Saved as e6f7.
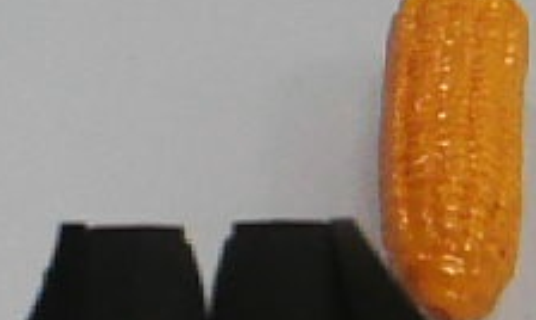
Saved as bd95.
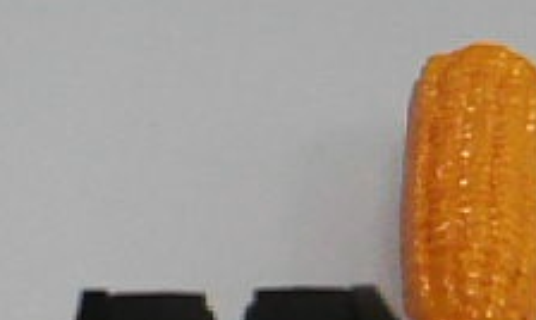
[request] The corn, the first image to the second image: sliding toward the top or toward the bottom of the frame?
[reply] toward the bottom
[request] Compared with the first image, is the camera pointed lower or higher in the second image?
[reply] higher
